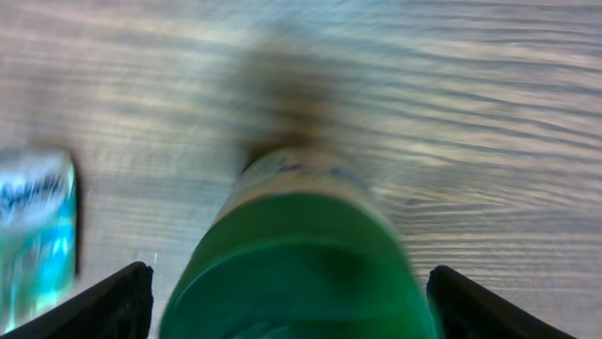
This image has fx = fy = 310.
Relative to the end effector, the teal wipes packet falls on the left.
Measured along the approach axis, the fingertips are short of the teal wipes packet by 3 centimetres.
